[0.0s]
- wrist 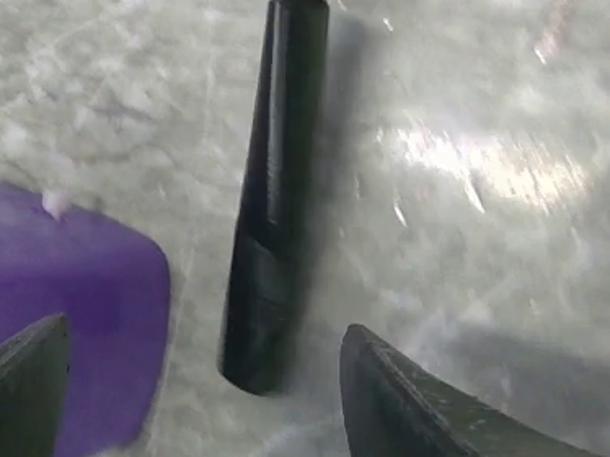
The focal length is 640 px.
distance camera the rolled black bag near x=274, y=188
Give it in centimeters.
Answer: 20.2
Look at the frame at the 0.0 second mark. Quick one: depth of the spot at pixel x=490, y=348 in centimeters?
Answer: 19.3
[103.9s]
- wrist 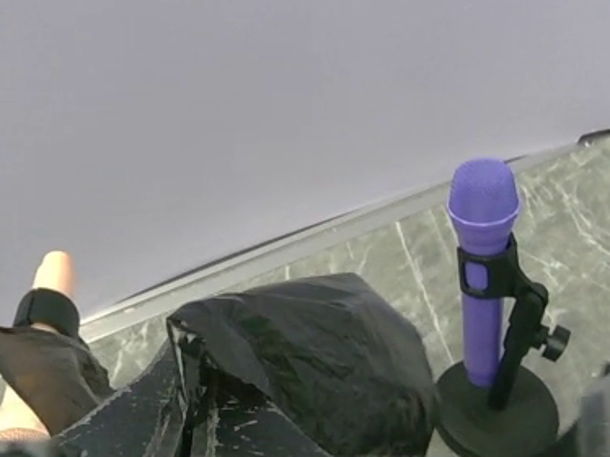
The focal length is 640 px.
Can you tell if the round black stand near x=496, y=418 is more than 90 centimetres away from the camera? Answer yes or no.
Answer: No
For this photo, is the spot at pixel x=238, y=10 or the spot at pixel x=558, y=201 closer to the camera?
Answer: spot at pixel x=238, y=10
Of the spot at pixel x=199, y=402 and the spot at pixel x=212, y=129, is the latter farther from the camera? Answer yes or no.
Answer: Yes
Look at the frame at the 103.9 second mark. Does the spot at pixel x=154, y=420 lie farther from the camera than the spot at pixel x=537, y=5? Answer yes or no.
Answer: No
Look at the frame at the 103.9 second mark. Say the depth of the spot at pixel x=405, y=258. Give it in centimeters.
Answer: 77.2
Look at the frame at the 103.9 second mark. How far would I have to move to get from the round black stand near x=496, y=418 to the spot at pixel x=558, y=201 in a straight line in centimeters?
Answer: 32.5
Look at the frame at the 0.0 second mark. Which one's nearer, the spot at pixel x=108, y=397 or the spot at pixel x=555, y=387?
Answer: spot at pixel x=555, y=387
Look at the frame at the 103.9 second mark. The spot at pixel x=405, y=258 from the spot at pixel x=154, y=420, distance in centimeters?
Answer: 70.2
